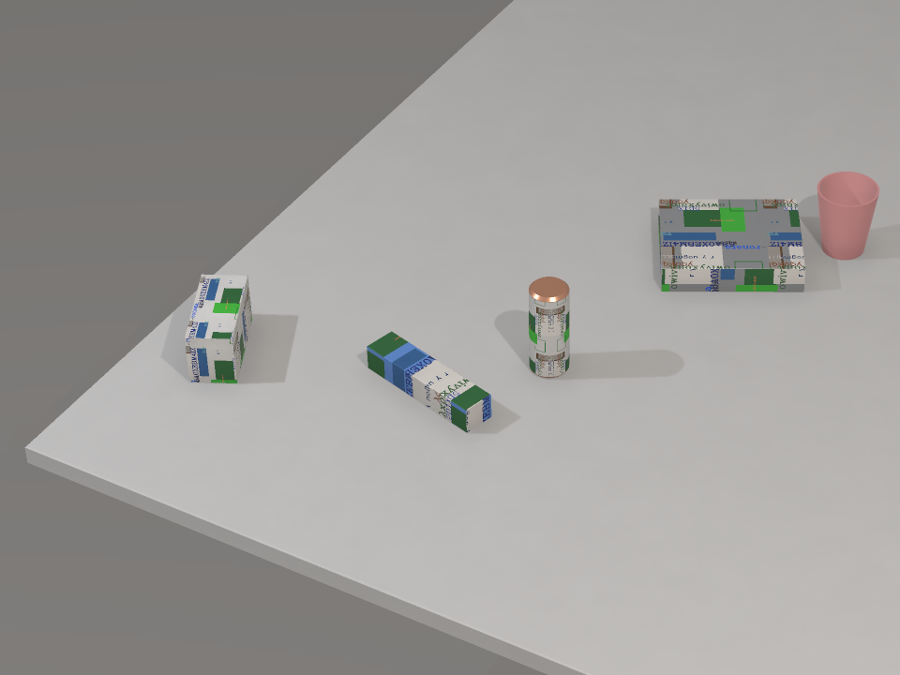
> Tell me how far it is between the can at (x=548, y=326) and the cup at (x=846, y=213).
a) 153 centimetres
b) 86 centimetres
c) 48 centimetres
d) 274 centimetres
c
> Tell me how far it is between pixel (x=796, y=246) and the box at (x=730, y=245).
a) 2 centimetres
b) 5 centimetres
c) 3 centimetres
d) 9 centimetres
d
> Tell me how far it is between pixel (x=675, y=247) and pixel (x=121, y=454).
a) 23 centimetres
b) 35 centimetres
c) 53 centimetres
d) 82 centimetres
d
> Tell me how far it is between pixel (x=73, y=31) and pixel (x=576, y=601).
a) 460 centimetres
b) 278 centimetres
b
